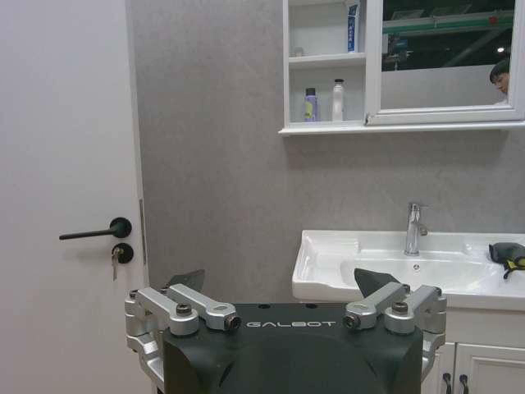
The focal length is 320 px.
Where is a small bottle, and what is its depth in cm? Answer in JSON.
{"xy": [310, 100], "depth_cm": 107.3}
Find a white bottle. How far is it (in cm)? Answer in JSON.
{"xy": [338, 89], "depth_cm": 106.0}
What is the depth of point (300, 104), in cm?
112.6
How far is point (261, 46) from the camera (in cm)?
114.3
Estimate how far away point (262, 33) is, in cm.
113.6
